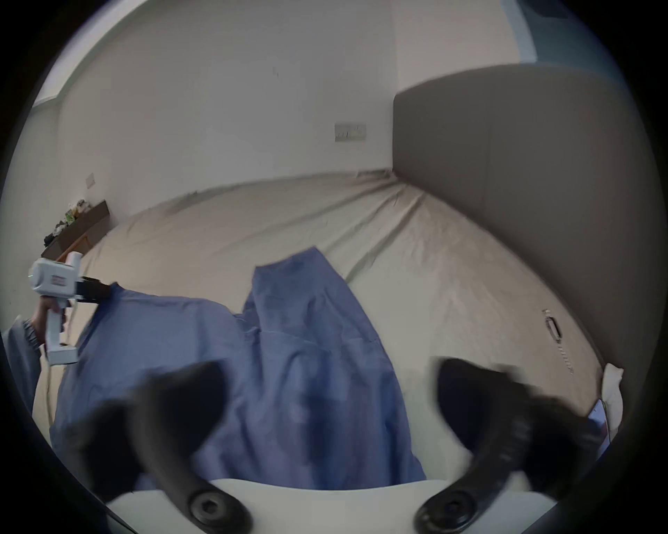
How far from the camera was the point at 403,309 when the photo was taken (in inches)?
10.42

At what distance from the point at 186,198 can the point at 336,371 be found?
129.0 centimetres

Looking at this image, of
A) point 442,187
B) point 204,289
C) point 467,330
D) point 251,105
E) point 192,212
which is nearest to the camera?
point 467,330

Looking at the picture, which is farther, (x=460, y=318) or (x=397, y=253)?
(x=397, y=253)

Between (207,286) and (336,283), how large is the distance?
241mm

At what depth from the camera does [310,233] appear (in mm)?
455

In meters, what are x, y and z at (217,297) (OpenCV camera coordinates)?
(-0.199, 0.051, 0.296)

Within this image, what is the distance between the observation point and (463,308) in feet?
0.84

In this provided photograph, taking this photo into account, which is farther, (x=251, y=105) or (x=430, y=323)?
(x=251, y=105)

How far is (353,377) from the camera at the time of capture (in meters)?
0.18

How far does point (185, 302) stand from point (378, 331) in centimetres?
32.4

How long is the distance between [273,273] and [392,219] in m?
0.35

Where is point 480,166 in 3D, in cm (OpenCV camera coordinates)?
(40.9, -28.3, 40.2)

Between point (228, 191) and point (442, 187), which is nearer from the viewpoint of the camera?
point (442, 187)

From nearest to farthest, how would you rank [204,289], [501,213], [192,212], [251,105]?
[204,289], [501,213], [192,212], [251,105]

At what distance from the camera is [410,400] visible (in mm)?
164

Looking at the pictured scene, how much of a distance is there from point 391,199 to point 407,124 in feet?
1.59

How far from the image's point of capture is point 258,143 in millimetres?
921

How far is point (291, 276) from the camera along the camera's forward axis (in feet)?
1.04

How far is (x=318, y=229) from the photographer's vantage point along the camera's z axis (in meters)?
0.47

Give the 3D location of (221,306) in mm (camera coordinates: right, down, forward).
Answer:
(-181, 62, 279)

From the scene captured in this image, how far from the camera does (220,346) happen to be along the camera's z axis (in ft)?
0.72

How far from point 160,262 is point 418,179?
1003mm
